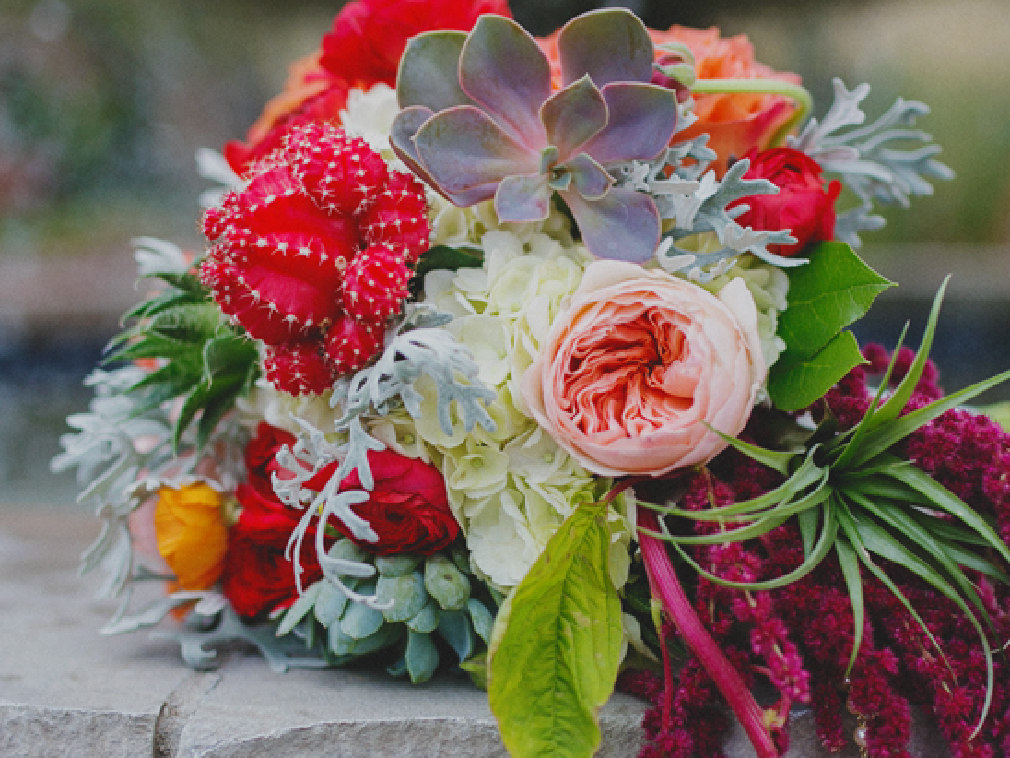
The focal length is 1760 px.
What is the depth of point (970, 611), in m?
0.527
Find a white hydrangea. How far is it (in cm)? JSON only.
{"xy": [518, 450], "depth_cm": 55.4}
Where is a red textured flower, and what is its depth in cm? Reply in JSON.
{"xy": [316, 255], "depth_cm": 53.6}
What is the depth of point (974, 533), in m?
0.546
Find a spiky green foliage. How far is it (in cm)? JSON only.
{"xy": [870, 511], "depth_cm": 54.9}
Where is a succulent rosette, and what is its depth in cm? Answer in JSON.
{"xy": [539, 124], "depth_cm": 54.7}
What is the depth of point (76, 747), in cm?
54.9
